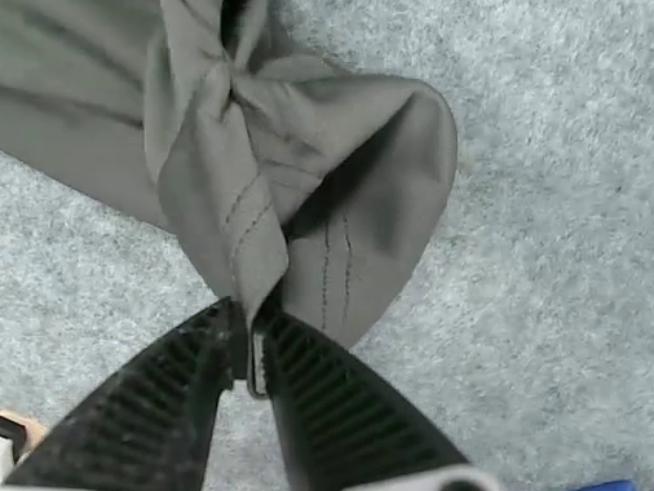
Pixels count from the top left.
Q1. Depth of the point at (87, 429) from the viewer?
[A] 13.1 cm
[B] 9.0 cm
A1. B

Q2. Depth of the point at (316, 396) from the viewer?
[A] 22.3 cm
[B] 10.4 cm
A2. B

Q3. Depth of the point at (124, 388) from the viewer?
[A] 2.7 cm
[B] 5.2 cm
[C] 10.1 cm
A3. C

